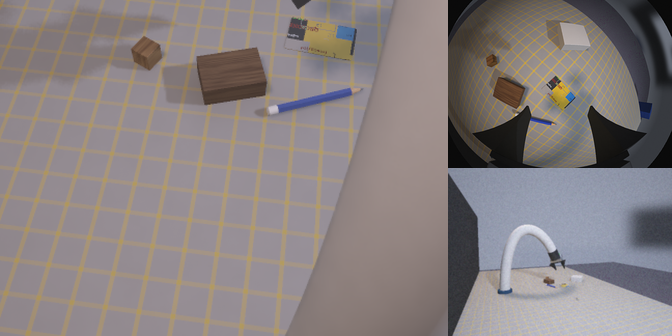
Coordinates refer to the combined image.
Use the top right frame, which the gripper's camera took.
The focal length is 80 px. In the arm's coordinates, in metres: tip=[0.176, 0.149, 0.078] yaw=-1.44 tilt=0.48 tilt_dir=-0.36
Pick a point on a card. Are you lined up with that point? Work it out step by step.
Card: at (558, 92)
Where the gripper would land: (549, 96)
Error right in the picture ≈ 0.027 m
Error up in the picture ≈ 0.009 m
Picture right, in the arm's axes = (cos(yaw), sin(yaw)) = (cos(-1.44), sin(-1.44)) = (0.130, -0.991)
Picture up, in the arm's axes = (-sin(yaw), cos(yaw)) = (0.991, 0.130)
Move = error right · picture right + error up · picture up = 0.027 · (0.130, -0.991) + 0.009 · (0.991, 0.130) = (0.012, -0.026) m
Target = tip + move = (0.176, 0.149) + (0.012, -0.026) = (0.188, 0.123) m
Distance to move = √(0.012² + (-0.026)²) = 0.029 m
Lined up (within 0.02 m)? 0.029 ≥ 0.02, so no
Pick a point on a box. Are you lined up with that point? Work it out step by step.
Box: at (572, 37)
Where the gripper would land: (549, 96)
Error right in the picture ≈ 0.057 m
Error up in the picture ≈ 0.161 m
Picture right, in the arm's axes = (cos(yaw), sin(yaw)) = (cos(-1.44), sin(-1.44)) = (0.130, -0.991)
Picture up, in the arm's axes = (-sin(yaw), cos(yaw)) = (0.991, 0.130)
Move = error right · picture right + error up · picture up = 0.057 · (0.130, -0.991) + 0.161 · (0.991, 0.130) = (0.167, -0.036) m
Target = tip + move = (0.176, 0.149) + (0.167, -0.036) = (0.343, 0.113) m
Distance to move = √(0.167² + (-0.036)²) = 0.171 m
Lined up (within 0.02 m)? 0.171 ≥ 0.02, so no
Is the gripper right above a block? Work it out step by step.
Block: at (508, 92)
Where the gripper would land: (549, 96)
Error right in the picture ≈ -0.099 m
Error up in the picture ≈ 0.012 m
Picture right, in the arm's axes = (cos(yaw), sin(yaw)) = (cos(-1.44), sin(-1.44)) = (0.130, -0.991)
Picture up, in the arm's axes = (-sin(yaw), cos(yaw)) = (0.991, 0.130)
Move = error right · picture right + error up · picture up = -0.099 · (0.130, -0.991) + 0.012 · (0.991, 0.130) = (-0.001, 0.100) m
Target = tip + move = (0.176, 0.149) + (-0.001, 0.100) = (0.175, 0.249) m
Distance to move = √((-0.001)² + 0.100²) = 0.100 m
Lined up (within 0.02 m)? 0.100 ≥ 0.02, so no
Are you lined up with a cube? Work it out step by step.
Cube: at (491, 60)
Where the gripper would land: (549, 96)
Error right in the picture ≈ -0.163 m
Error up in the picture ≈ 0.094 m
Picture right, in the arm's axes = (cos(yaw), sin(yaw)) = (cos(-1.44), sin(-1.44)) = (0.130, -0.991)
Picture up, in the arm's axes = (-sin(yaw), cos(yaw)) = (0.991, 0.130)
Move = error right · picture right + error up · picture up = -0.163 · (0.130, -0.991) + 0.094 · (0.991, 0.130) = (0.072, 0.174) m
Target = tip + move = (0.176, 0.149) + (0.072, 0.174) = (0.248, 0.323) m
Distance to move = √(0.072² + 0.174²) = 0.188 m
Lined up (within 0.02 m)? 0.188 ≥ 0.02, so no
